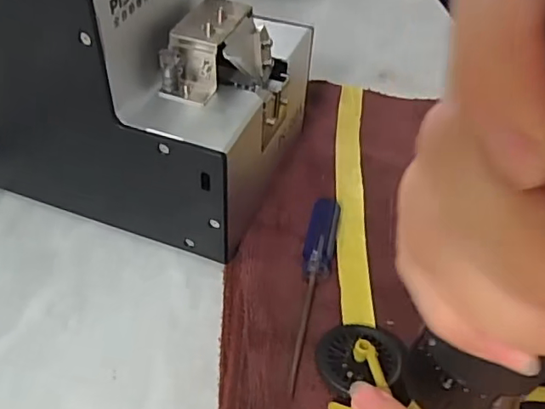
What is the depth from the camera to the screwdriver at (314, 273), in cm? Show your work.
Edge pixels: (326, 197), (293, 395)
Physical size parallel to the image plane: about 10.1 cm
Size in the image = sqrt((326 - 293)^2 + (395 - 197)^2) = 201 px
Focal length: about 550 px
Depth = focal length * physical size / size in the image = 550 * 10.1 / 201 = 27.6 cm
